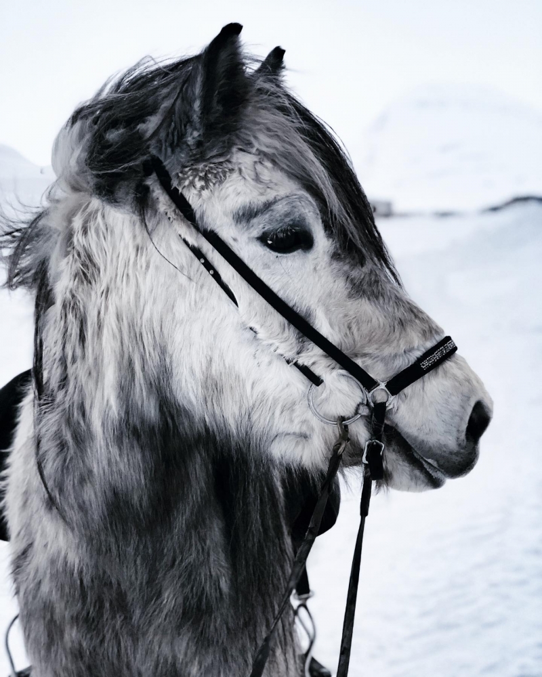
Input: What's the distance from my viewpoint to pixel 228,472? Report lengths in cm. Answer in a sentence.
Output: Measured from the camera, pixel 228,472 is 93.8 centimeters away.
Input: What's the distance from my viewpoint to the strap at 260,284? Report lengths in cm. Answer in a sentence.
Output: Measured from the camera, the strap at 260,284 is 84.9 centimeters away.
Input: What's the distance from my viewpoint to the metal ring at 329,420? Report lengths in cm. Answer in a sentence.
Output: Measured from the camera, the metal ring at 329,420 is 86.9 centimeters away.
Input: What's the distance from my viewpoint to pixel 33,547? Report lengths in cm. Answer in a sentence.
Output: Measured from the camera, pixel 33,547 is 94.1 centimeters away.
Input: What's the distance from my viewpoint to pixel 450,457? Report lengths in cm. Answer in a sentence.
Output: Measured from the camera, pixel 450,457 is 86.9 centimeters away.
Input: What's the distance from my viewpoint to pixel 170,539? Report lengths in cm. Answer in a sentence.
Output: Measured from the camera, pixel 170,539 is 90.1 centimeters away.
